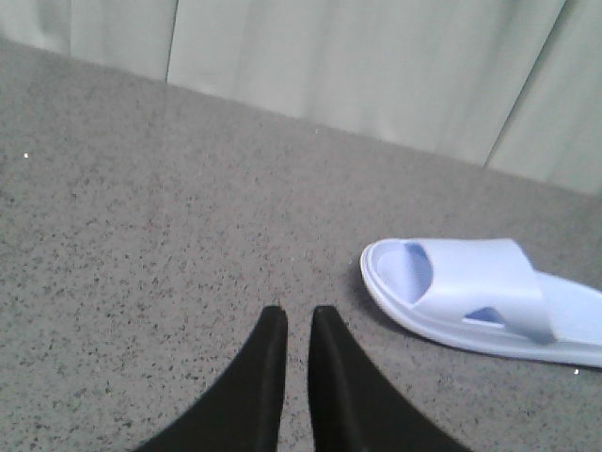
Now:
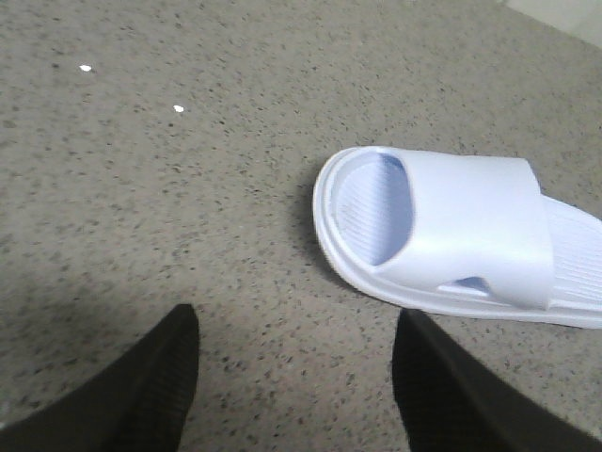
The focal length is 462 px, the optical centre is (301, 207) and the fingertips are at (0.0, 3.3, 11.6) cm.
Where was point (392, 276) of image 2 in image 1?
[426, 309]
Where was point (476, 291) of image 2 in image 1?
[494, 324]
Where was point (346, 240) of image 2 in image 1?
[389, 288]
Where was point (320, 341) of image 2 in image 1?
[381, 362]
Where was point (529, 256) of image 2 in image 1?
[524, 291]
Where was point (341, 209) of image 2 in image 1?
[382, 272]
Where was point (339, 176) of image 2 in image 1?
[376, 253]
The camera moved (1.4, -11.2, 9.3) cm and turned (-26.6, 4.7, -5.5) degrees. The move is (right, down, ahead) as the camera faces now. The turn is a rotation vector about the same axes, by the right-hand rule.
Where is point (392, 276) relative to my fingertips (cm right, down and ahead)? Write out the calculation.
Same point in image 1: (426, 309)
Lens distortion: small
Without the rotation = (426, 309) rotated by (26.6, -4.7, 5.5) degrees = (386, 101)
Parallax in y = 101 - 276 = -175 px
Pixels from centre = 101 - 207 = -106 px
Depth = (focal length * move down - pixels from centre * move ahead) / parallax = (462 * (-11.2) - (-106) * 9.3) / (-175) = (-5174.4 - (-985.8)) / (-175) = -4188.6 / (-175) = 23.9 cm
Right of the camera = (x - centre x) * depth / focal length = (392 - 301) * 23.9 / 462 = 4.7 cm
Down from the camera = (y - centre y) * depth / focal length = (276 - 207) * 23.9 / 462 = 3.6 cm
From the fingertips = (right, down, depth) - fingertips = (4.7, 3.6, 23.9) - (0.0, 3.3, 11.6) = (4.7, 0.3, 12.3) cm
Is that point where the fingertips would close? no
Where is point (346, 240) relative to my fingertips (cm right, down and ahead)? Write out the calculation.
Same point in image 1: (389, 288)
Lens distortion: small
Without the rotation = (389, 288) rotated by (26.6, -4.7, 5.5) degrees = (354, 76)
Parallax in y = 76 - 240 = -164 px
Pixels from centre = 76 - 207 = -131 px
Depth = (focal length * move down - pixels from centre * move ahead) / parallax = (462 * (-11.2) - (-131) * 9.3) / (-164) = (-5174.4 - (-1218.3)) / (-164) = -3956.1 / (-164) = 24.1 cm
Right of the camera = (x - centre x) * depth / focal length = (346 - 301) * 24.1 / 462 = 2.3 cm
Down from the camera = (y - centre y) * depth / focal length = (240 - 207) * 24.1 / 462 = 1.7 cm
From the fingertips = (right, down, depth) - fingertips = (2.3, 1.7, 24.1) - (0.0, 3.3, 11.6) = (2.3, -1.6, 12.5) cm
Is that point where the fingertips would close? no
